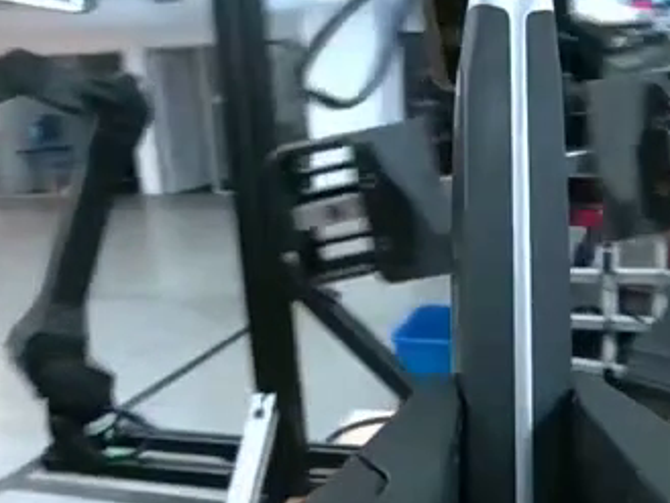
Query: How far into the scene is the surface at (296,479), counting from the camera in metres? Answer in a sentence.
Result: The camera is 0.62m from the surface at (296,479).
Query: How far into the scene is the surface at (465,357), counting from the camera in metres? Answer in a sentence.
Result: The camera is 0.09m from the surface at (465,357).
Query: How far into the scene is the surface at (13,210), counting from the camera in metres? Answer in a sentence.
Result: The camera is 5.86m from the surface at (13,210).
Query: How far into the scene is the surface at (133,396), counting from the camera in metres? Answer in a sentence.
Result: The camera is 2.83m from the surface at (133,396).
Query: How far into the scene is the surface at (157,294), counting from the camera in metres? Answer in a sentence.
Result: The camera is 4.14m from the surface at (157,294).
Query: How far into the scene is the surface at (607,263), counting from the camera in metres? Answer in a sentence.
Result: The camera is 2.02m from the surface at (607,263).
